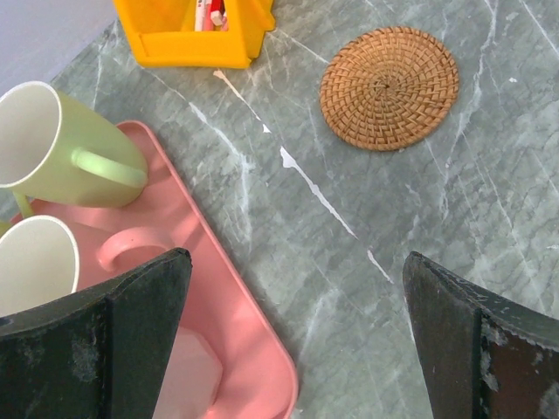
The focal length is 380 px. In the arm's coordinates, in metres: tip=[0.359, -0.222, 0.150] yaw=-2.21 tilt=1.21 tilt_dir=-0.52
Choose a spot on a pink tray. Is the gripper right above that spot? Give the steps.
Pink tray: pixel (258, 388)
Where the gripper would land: (355, 290)
Offset right in the image ≈ -0.073 m
Offset up in the image ≈ -0.069 m
Image right, in the arm's axes = (cos(yaw), sin(yaw)) = (cos(-2.21), sin(-2.21)) = (-0.597, -0.803)
Image up, in the arm's axes = (-sin(yaw), cos(yaw)) = (0.803, -0.597)
Move = offset right · image right + offset up · image up = -0.073 · (-0.597, -0.803) + (-0.069) · (0.803, -0.597) = (-0.012, 0.100) m
Goal = tip + move = (0.359, -0.222) + (-0.012, 0.100) = (0.347, -0.122) m
Distance to move = √((-0.012)² + 0.100²) = 0.101 m
Lined up (within 0.02 m)? 0.101 ≥ 0.02, so no
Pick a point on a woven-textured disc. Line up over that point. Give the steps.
Woven-textured disc: pixel (389, 82)
Where the gripper would land: (355, 290)
Offset right in the image ≈ 0.033 m
Offset up in the image ≈ 0.158 m
Image right, in the arm's axes = (cos(yaw), sin(yaw)) = (cos(-2.21), sin(-2.21)) = (-0.597, -0.803)
Image up, in the arm's axes = (-sin(yaw), cos(yaw)) = (0.803, -0.597)
Move = offset right · image right + offset up · image up = 0.033 · (-0.597, -0.803) + 0.158 · (0.803, -0.597) = (0.107, -0.121) m
Goal = tip + move = (0.359, -0.222) + (0.107, -0.121) = (0.466, -0.343) m
Distance to move = √(0.107² + (-0.121)²) = 0.162 m
Lined up before moving (within 0.02 m)? 0.162 ≥ 0.02, so no
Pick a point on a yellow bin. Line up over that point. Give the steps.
Yellow bin: pixel (157, 21)
Where the gripper would land: (355, 290)
Offset right in the image ≈ -0.174 m
Offset up in the image ≈ 0.248 m
Image right, in the arm's axes = (cos(yaw), sin(yaw)) = (cos(-2.21), sin(-2.21)) = (-0.597, -0.803)
Image up, in the arm's axes = (-sin(yaw), cos(yaw)) = (0.803, -0.597)
Move = offset right · image right + offset up · image up = -0.174 · (-0.597, -0.803) + 0.248 · (0.803, -0.597) = (0.303, -0.008) m
Goal = tip + move = (0.359, -0.222) + (0.303, -0.008) = (0.662, -0.230) m
Distance to move = √(0.303² + (-0.008)²) = 0.303 m
Lined up before moving (within 0.02 m)? 0.303 ≥ 0.02, so no
